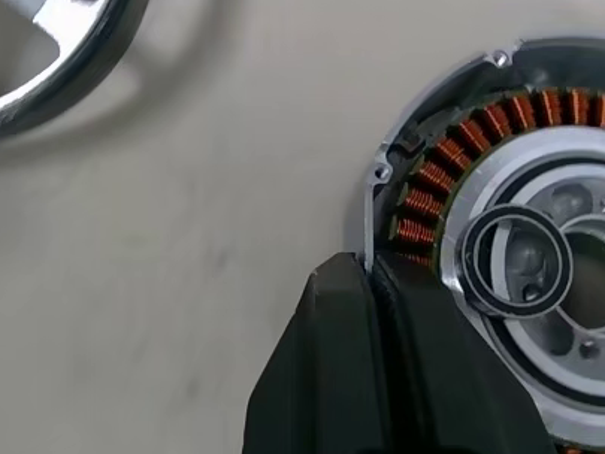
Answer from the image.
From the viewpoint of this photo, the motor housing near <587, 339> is 11 cm away.
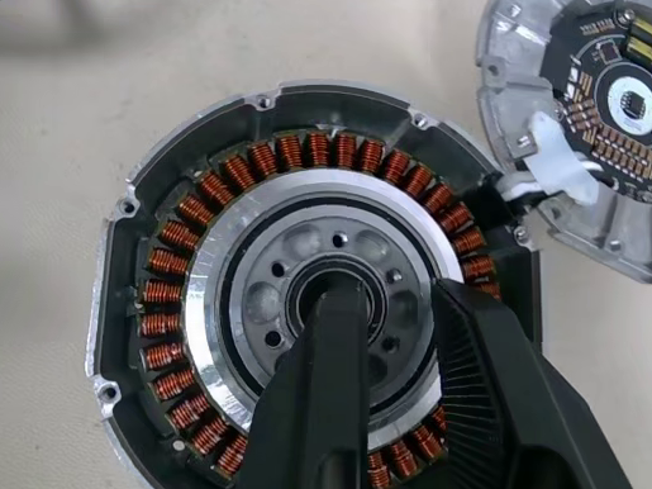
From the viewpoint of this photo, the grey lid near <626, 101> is 12 cm away.
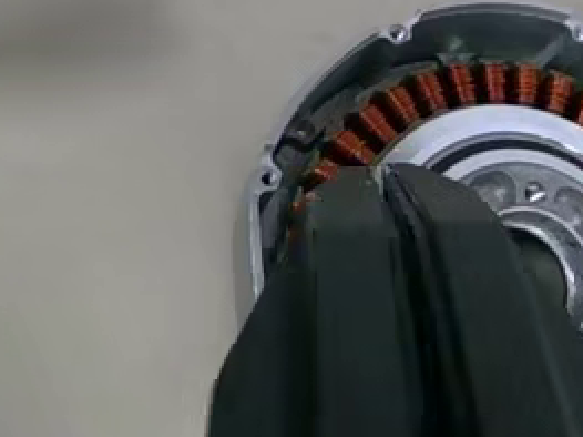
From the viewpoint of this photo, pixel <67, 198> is 15 cm away.
